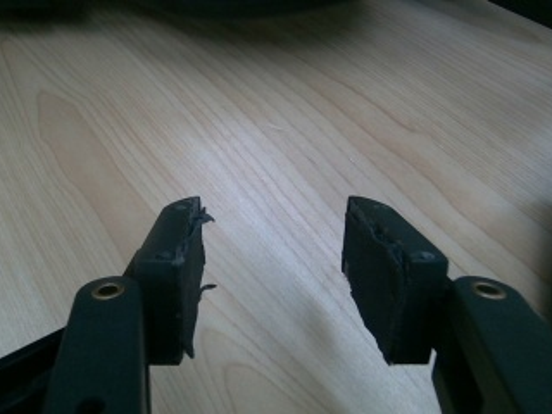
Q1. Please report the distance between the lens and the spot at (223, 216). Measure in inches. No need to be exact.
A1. About 6 in

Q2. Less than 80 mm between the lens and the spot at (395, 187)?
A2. No

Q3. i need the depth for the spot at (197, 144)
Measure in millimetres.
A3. About 177 mm

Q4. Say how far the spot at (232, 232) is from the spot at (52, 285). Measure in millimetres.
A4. About 76 mm

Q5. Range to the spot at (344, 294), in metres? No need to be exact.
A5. About 0.15 m

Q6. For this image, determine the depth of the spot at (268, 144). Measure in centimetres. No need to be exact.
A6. About 18 cm

